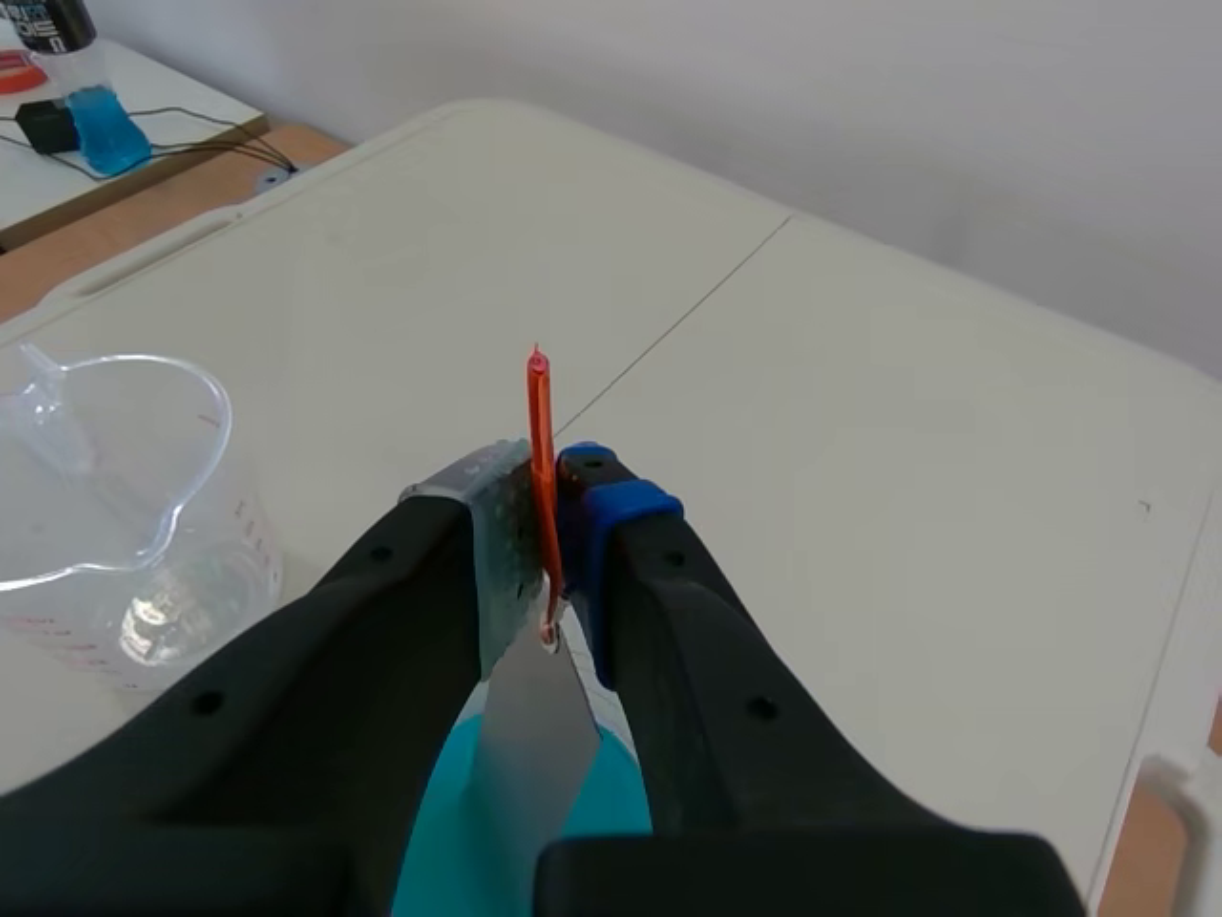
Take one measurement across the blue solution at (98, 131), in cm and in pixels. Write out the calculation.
Physical size ≈ 5.7 cm
Endpoints: (80, 138), (130, 119)
Apparent size = √((130 − 80)² + (138 − 119)²) = 53 px
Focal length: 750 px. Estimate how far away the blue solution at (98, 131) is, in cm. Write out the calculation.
Distance from the camera = focal length × physical size / apparent size = 750 × 5.7 / 53 = 80.7 cm
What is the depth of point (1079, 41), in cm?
43.9
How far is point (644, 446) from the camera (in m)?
0.340
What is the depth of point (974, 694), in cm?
27.0
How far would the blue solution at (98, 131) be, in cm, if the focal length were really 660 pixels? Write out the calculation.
Distance from the camera = focal length × physical size / apparent size = 660 × 5.7 / 53 = 71.0 cm
